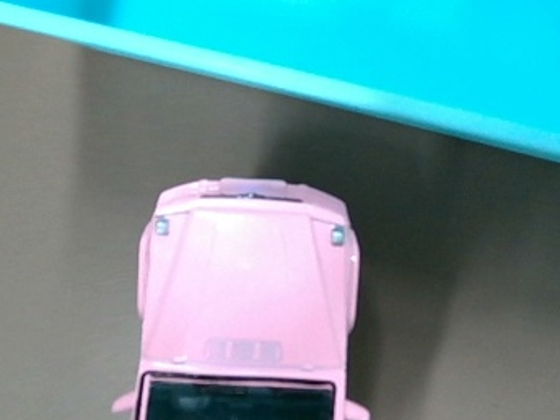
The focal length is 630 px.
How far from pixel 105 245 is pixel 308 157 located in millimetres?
73

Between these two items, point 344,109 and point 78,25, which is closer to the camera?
point 78,25

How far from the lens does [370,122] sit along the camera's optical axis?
19.7 centimetres

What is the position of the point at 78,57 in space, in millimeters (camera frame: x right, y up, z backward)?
(-65, 49, -209)

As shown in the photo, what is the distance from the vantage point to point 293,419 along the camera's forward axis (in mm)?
132

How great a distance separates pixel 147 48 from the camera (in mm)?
122

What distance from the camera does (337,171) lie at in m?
0.198

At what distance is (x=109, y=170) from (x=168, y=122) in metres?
0.025

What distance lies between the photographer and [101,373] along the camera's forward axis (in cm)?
21.2

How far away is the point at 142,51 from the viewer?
0.400 ft

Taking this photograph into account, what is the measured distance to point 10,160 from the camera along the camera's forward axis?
0.687 feet

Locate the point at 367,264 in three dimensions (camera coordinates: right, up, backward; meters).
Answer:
(0.027, -0.017, -0.198)

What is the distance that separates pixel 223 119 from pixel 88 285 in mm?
71

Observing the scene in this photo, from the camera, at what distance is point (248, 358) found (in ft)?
0.444

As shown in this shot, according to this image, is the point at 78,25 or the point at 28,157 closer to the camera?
the point at 78,25

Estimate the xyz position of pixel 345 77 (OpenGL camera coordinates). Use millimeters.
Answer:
(20, 40, -195)

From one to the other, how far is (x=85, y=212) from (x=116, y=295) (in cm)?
2.9

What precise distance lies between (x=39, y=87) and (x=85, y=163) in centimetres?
2.9

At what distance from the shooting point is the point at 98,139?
207 millimetres

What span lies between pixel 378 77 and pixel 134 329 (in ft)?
0.374
